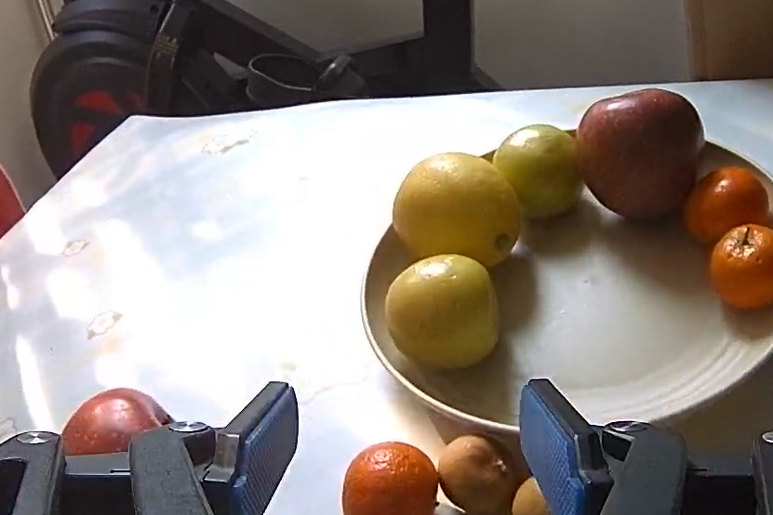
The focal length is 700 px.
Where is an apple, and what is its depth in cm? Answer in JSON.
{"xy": [637, 141], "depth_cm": 30.3}
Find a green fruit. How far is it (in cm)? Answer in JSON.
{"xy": [534, 158], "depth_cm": 33.4}
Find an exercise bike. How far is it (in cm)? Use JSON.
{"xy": [141, 41], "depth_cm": 96.5}
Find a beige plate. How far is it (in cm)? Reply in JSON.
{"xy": [612, 310], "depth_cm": 29.5}
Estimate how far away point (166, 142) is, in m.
0.58
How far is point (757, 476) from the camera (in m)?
0.08
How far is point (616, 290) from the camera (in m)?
0.30
